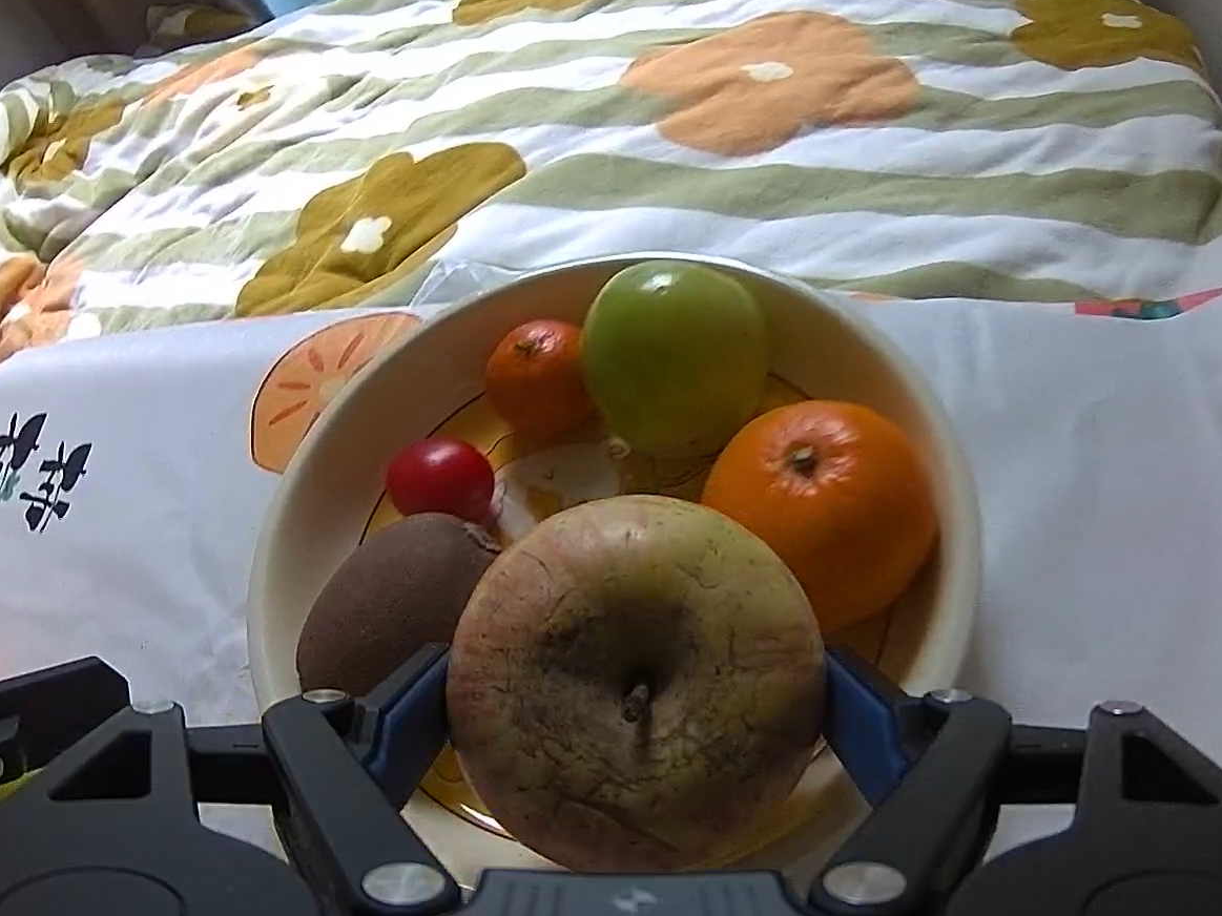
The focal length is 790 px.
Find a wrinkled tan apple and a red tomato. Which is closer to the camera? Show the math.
Wrinkled tan apple: at (635, 686), depth ≈ 11.5 cm
Red tomato: at (437, 473), depth ≈ 22.3 cm
Depths: 11.5 < 22.3
Closer to the camera: wrinkled tan apple
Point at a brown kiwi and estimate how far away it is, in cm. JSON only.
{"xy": [396, 596], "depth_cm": 19.0}
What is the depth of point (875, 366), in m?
0.21
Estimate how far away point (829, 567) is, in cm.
17.0
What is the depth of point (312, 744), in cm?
8.1
